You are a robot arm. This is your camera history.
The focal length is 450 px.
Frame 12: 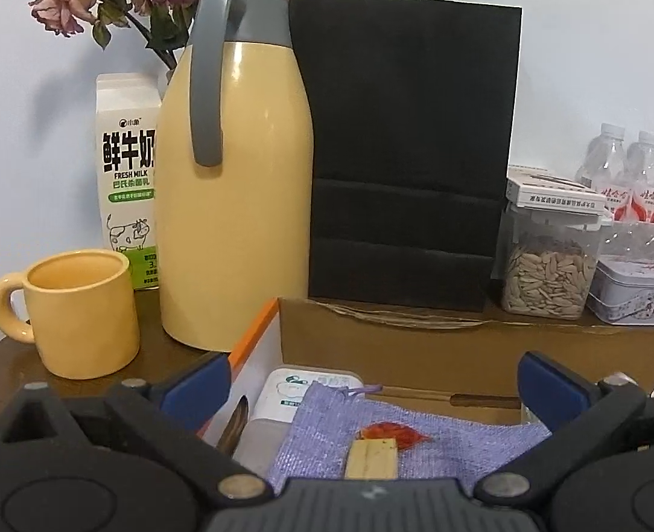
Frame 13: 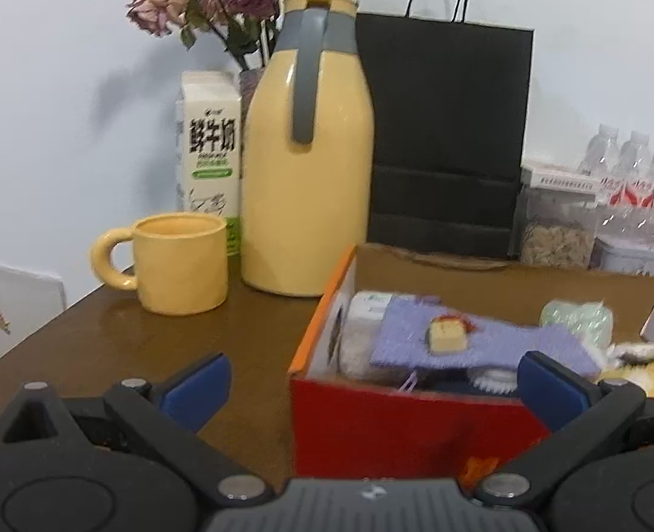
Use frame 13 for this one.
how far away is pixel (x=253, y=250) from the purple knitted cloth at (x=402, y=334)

9.1 inches.

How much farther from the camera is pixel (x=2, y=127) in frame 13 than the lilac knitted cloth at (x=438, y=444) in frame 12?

21.4 inches.

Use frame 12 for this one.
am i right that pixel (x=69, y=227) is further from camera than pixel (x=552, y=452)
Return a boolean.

True

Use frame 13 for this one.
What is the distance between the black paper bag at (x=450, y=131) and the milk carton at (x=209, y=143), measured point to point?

11.7 inches.

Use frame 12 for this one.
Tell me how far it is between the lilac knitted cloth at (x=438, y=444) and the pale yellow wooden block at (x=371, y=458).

1.7 inches.

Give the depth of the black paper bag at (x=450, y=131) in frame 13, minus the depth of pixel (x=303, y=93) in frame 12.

6.9 inches.

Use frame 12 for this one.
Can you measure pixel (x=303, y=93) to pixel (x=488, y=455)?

11.8 inches.

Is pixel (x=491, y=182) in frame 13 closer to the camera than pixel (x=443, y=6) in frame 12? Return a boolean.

False

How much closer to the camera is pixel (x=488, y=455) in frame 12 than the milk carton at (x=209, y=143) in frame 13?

12.6 inches.

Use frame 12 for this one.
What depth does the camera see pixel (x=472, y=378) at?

12.2 inches.

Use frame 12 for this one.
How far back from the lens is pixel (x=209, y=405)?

5.0 inches.

